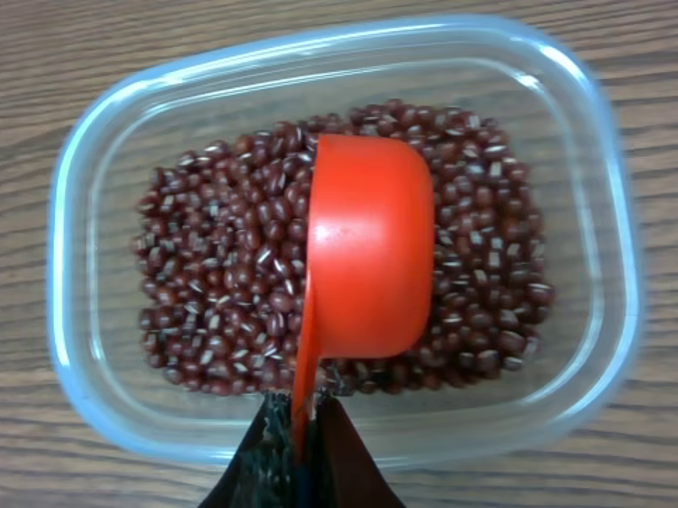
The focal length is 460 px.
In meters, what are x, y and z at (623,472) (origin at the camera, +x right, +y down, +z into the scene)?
(0.103, 0.079, 0.171)

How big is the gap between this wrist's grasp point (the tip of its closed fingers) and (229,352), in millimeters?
62

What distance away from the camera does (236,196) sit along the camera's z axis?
15.7cm

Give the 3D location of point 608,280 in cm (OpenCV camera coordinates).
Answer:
(10.2, 1.0, 18.0)

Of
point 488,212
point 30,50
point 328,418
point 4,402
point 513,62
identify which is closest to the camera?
point 328,418

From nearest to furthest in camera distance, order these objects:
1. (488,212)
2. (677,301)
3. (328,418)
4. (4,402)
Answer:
(328,418) < (488,212) < (677,301) < (4,402)

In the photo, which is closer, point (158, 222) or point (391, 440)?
point (158, 222)

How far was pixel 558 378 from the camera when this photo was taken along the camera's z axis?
17.7 cm

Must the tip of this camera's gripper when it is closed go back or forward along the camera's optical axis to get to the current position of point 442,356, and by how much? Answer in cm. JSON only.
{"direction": "forward", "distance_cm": 4.9}

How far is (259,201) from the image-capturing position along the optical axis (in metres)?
0.15

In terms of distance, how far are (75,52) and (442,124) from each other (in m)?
0.20

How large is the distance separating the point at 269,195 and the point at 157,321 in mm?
57

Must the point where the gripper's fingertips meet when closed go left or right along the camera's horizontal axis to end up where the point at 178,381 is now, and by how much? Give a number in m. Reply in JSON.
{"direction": "left", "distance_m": 0.048}

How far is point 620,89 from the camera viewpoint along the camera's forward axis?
0.624 feet

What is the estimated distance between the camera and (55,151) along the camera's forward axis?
0.22 metres

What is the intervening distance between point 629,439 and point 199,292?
0.16m

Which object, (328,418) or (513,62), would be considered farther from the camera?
(513,62)

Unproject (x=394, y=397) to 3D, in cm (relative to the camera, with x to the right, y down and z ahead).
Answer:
(2.2, 5.7, 18.3)

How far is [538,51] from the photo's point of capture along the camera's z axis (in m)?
0.12

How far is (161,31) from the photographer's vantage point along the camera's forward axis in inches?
8.75

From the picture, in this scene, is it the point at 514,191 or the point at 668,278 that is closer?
the point at 514,191

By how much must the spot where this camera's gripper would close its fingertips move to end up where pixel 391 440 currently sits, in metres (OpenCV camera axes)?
(0.026, 0.039, 0.085)

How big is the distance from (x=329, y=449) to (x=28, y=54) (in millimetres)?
265

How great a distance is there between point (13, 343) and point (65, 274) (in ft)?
0.37

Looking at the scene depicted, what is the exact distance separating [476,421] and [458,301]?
62mm

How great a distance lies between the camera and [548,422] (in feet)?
0.58

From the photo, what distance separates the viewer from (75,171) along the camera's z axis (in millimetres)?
133
